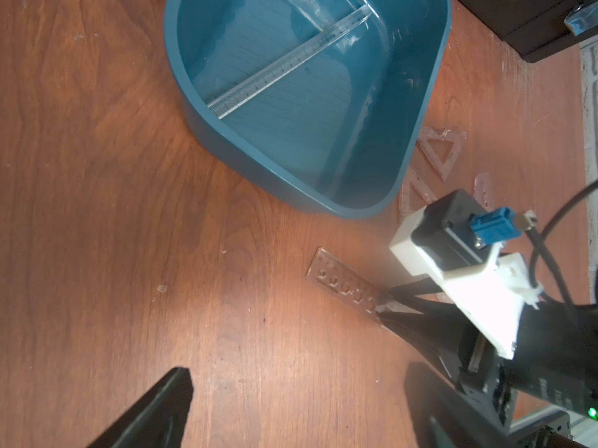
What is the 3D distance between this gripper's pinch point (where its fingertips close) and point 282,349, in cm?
11.7

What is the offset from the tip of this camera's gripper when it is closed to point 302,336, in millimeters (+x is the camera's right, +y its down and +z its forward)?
(2, 37, 116)

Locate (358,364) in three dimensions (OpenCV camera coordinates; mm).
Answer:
(56, 124, 234)

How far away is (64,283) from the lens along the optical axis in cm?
14.5

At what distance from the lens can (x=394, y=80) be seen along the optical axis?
0.247 meters

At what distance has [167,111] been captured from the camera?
17.6cm

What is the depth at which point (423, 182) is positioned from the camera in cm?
28.8

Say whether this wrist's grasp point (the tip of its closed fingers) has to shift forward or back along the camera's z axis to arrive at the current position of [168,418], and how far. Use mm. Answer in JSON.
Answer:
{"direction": "back", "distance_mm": 17}

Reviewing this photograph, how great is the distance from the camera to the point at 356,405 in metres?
0.230

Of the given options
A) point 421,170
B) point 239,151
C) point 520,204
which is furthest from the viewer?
point 520,204

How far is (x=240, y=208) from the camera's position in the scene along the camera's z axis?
0.195m

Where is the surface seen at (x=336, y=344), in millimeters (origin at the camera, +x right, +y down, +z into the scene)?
(34, 102, 224)

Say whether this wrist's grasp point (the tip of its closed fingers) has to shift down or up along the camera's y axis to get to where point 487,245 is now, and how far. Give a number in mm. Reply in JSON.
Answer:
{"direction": "up", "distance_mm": 39}

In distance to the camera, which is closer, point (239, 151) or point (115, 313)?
point (239, 151)

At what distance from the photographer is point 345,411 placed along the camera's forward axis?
224 millimetres

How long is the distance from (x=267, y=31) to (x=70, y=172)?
0.568 feet

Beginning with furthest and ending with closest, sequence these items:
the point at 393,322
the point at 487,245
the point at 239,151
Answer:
the point at 393,322 > the point at 487,245 > the point at 239,151

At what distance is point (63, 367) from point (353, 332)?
0.680ft

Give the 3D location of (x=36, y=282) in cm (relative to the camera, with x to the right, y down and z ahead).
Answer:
(-14.5, 3.0, 14.0)

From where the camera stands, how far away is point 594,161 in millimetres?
548

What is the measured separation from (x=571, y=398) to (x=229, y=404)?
22.0 centimetres

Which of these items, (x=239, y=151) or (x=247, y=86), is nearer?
(x=239, y=151)

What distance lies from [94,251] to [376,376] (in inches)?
9.91

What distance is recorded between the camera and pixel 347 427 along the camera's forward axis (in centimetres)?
22.4

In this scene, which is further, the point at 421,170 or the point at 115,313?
the point at 421,170

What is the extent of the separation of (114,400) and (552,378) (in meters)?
0.271

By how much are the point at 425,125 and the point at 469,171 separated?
9.6 cm
